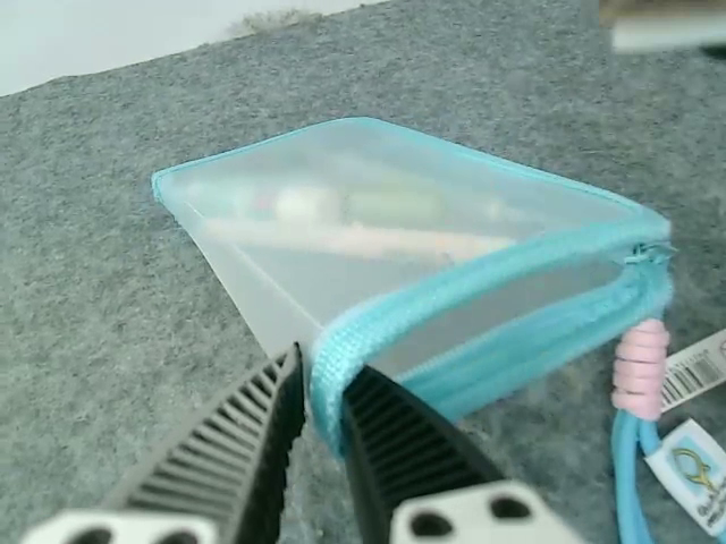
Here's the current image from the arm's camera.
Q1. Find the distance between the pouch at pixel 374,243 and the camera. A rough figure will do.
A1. 22 centimetres

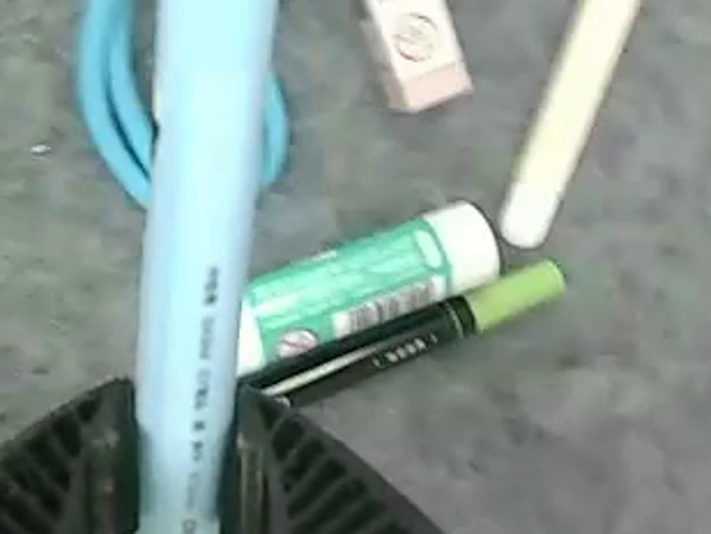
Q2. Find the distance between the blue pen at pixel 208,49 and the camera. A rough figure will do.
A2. 10 centimetres

